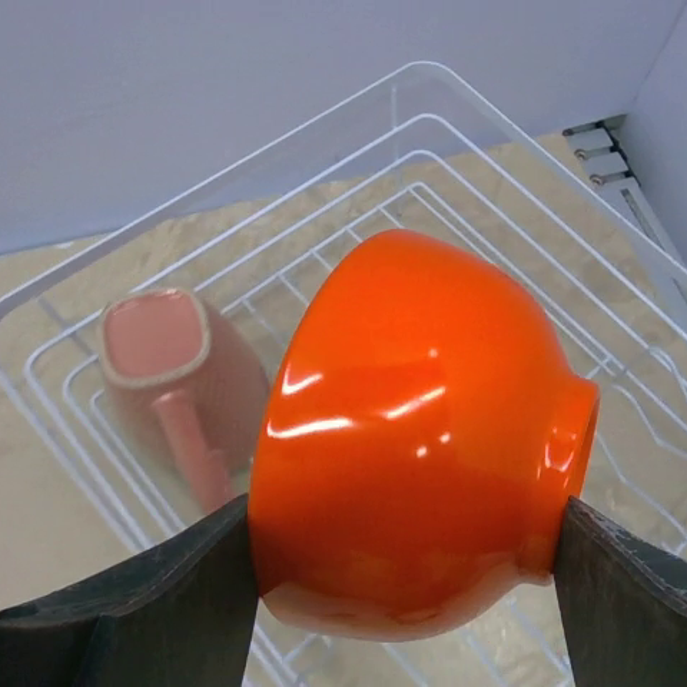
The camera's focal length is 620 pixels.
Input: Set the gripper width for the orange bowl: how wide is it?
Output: 6.6 cm.
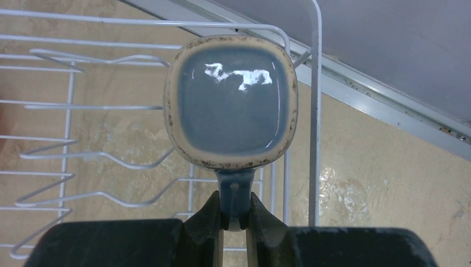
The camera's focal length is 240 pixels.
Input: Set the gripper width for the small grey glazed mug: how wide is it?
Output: 4.3 cm.
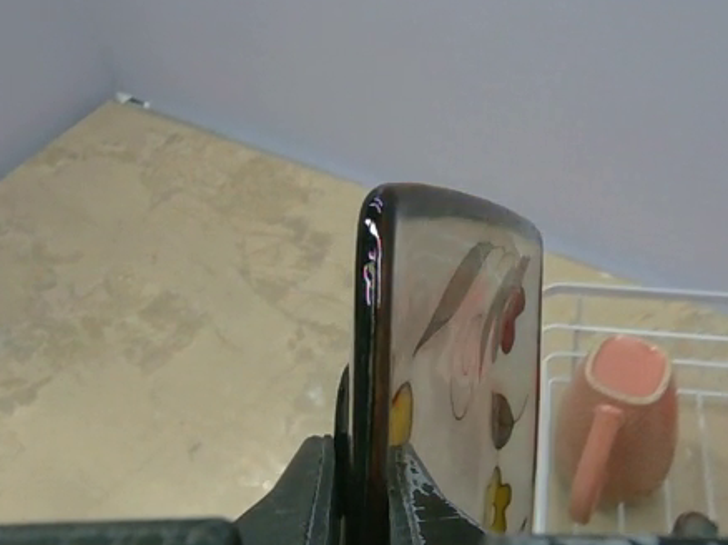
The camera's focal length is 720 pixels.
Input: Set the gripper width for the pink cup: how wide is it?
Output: 7.4 cm.
